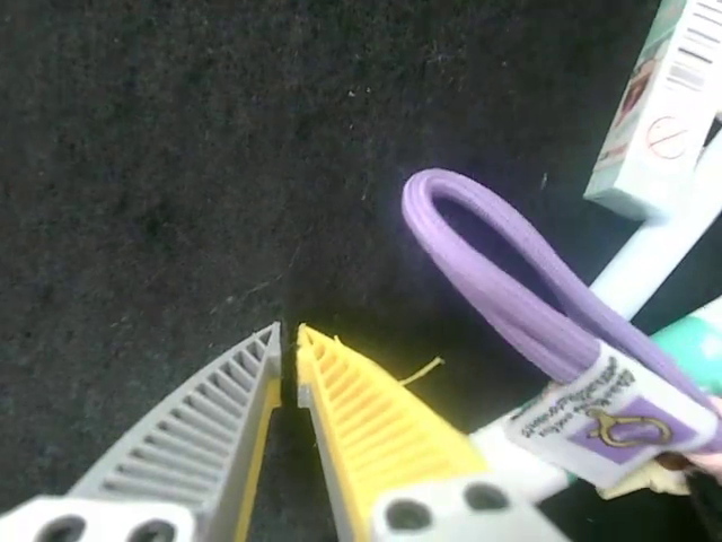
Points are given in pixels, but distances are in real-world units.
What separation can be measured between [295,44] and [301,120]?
2.0 cm

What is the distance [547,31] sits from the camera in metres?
0.138

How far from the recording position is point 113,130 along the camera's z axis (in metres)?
0.142

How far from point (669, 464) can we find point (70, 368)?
15.3 centimetres

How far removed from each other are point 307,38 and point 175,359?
0.309ft

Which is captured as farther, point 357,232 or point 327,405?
point 357,232

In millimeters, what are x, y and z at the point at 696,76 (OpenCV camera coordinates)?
(84, -45, 124)

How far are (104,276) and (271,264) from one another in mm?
46

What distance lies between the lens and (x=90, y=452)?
5.50 inches

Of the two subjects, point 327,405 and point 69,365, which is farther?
point 69,365

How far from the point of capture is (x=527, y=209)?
13.7 cm

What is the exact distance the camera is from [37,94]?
143 mm

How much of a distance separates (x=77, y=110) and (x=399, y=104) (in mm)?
89

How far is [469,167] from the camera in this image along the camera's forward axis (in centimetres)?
13.8

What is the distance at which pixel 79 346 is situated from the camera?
0.460ft

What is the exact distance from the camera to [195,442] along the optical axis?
0.301 ft

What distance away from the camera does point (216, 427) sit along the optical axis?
9.5 centimetres

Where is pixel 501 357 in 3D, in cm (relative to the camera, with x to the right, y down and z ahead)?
(4.0, 2.5, 13.6)

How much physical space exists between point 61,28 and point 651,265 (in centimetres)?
16.9

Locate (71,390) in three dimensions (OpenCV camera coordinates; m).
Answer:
(-0.075, 0.034, 0.140)
